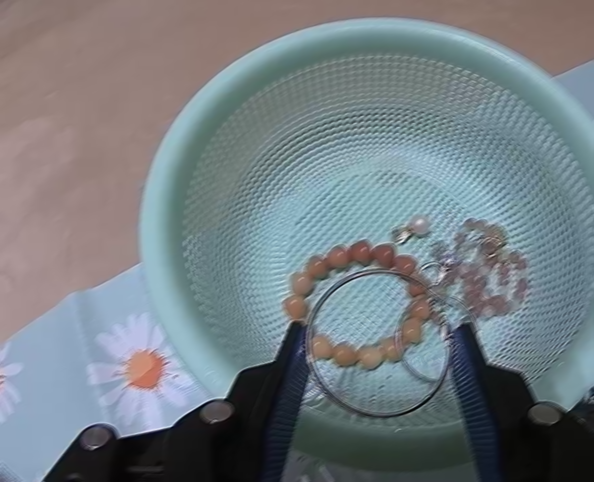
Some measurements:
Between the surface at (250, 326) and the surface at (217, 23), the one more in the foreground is the surface at (250, 326).
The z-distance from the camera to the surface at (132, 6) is 41.4 cm.
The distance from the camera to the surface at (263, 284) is 22.1 cm.
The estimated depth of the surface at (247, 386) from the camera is 9.4 cm.
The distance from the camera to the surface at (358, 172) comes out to 24.6 cm.
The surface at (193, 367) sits 13.3 cm from the camera.
